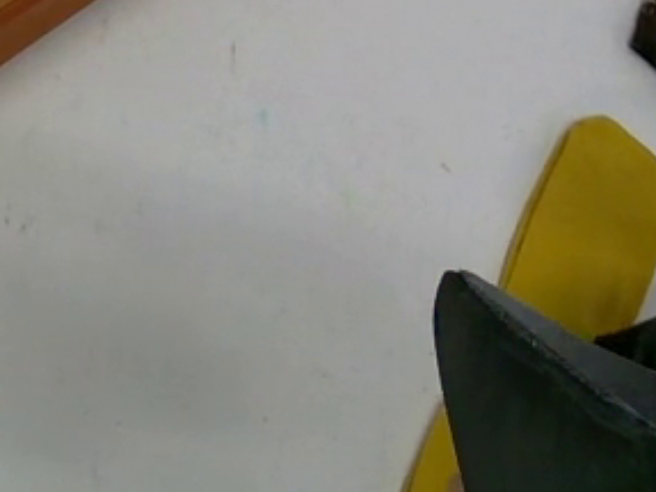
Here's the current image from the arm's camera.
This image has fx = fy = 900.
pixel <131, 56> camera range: 40cm
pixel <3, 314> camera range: 34cm
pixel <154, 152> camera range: 39cm
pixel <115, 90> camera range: 39cm
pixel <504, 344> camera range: 12cm
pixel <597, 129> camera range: 52cm
